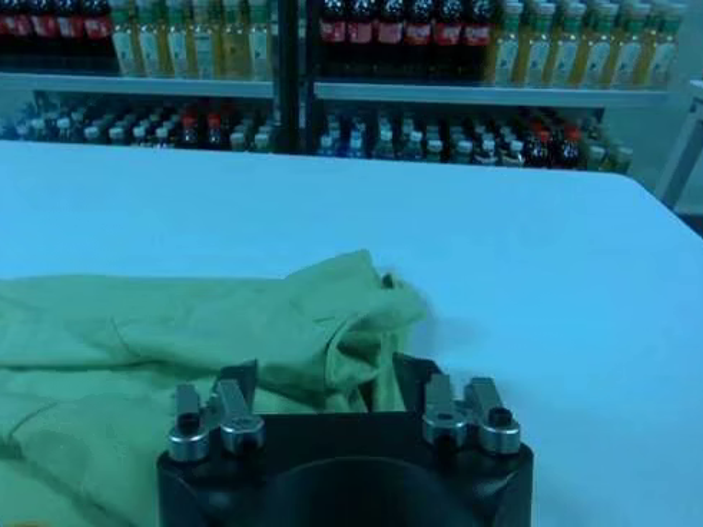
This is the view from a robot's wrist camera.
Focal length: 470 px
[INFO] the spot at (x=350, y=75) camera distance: 132.0 centimetres
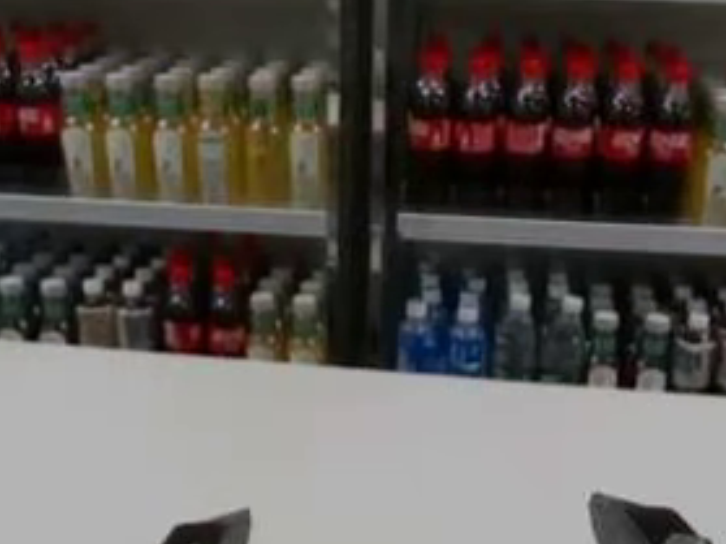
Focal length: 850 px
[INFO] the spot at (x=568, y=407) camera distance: 56.8 centimetres
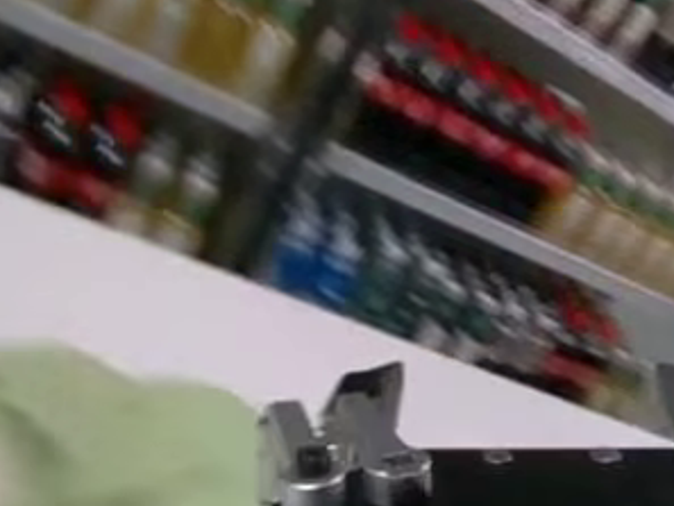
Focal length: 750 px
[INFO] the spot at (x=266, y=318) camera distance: 50.2 centimetres
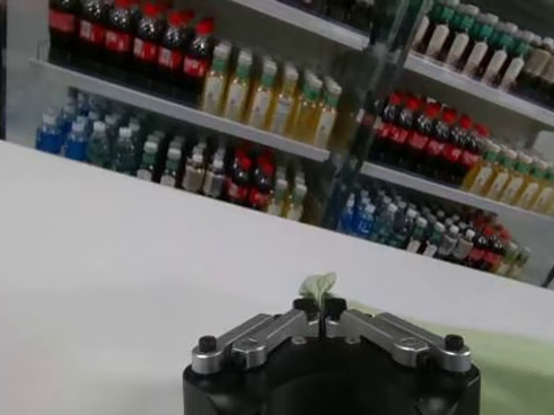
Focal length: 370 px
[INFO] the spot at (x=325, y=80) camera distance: 123.3 centimetres
